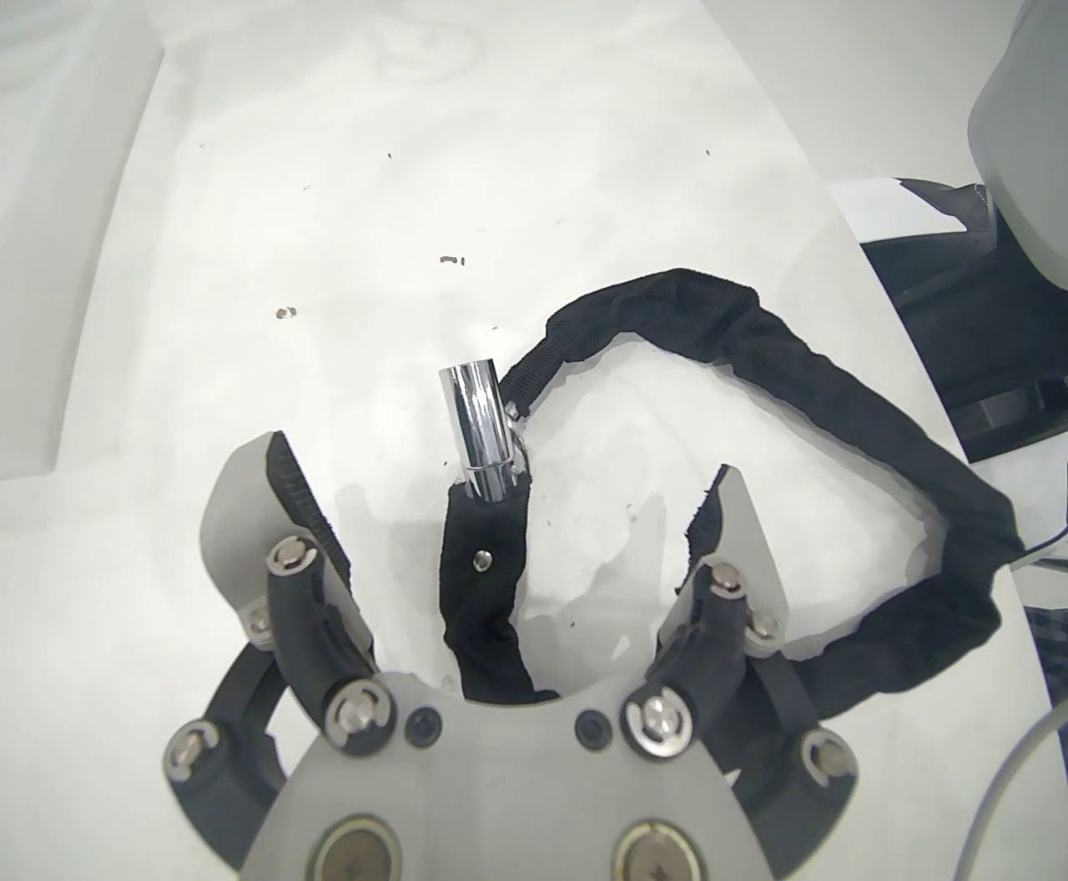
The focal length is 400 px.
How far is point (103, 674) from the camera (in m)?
0.140
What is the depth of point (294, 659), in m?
0.067
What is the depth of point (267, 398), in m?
0.171
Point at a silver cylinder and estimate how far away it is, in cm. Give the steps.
Pixel: (480, 426)
Edges: (465, 363), (498, 501)
Size in the image = √((498 − 465)² + (501 − 363)²) = 142 px
Real size ≈ 4.6 cm
Depth = focal length × real size / size in the image = 400 × 4.6 / 142 = 13.0 cm
